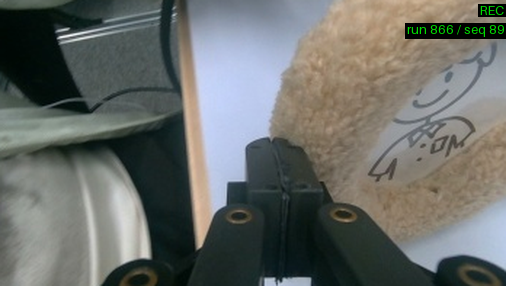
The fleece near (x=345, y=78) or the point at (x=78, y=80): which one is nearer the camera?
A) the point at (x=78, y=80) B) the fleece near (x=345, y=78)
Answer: B) the fleece near (x=345, y=78)
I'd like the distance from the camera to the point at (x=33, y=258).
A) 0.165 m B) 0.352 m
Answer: A) 0.165 m
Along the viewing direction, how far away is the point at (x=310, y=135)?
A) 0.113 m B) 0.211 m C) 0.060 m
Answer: A) 0.113 m
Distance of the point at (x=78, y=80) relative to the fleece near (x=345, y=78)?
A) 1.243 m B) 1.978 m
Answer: A) 1.243 m
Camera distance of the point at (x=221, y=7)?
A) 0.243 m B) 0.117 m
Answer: A) 0.243 m
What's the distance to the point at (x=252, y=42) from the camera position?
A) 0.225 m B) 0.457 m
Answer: A) 0.225 m
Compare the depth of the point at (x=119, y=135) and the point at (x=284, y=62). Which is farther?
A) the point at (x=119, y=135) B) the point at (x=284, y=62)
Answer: A) the point at (x=119, y=135)
